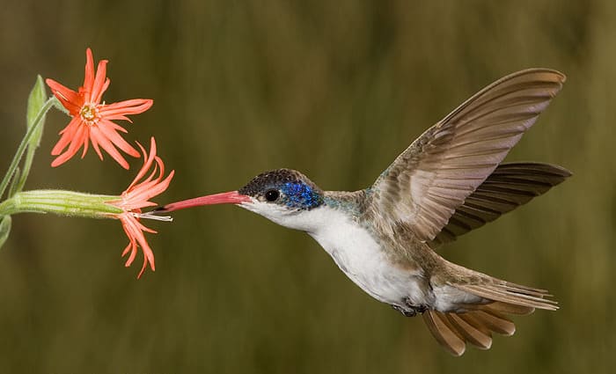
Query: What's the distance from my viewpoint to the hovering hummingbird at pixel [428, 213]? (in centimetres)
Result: 29.4 cm
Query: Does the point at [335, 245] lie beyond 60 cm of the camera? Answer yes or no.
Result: no
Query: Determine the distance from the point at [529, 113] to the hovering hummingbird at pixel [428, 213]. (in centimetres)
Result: 4.5 cm
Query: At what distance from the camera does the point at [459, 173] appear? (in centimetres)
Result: 28.7 cm
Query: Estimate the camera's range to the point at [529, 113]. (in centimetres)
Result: 26.0 cm
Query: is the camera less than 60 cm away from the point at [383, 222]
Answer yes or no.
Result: yes
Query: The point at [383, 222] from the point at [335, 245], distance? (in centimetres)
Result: 3.0 cm
